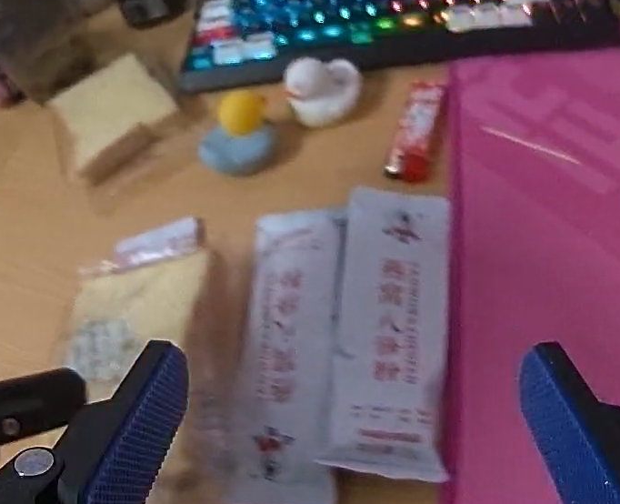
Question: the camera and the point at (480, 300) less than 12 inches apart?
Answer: Yes.

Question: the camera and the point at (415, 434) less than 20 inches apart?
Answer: Yes.

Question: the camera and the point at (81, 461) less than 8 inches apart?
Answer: Yes.

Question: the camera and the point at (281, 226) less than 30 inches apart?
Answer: Yes.

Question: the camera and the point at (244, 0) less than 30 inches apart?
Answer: Yes.

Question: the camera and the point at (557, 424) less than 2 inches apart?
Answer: No.

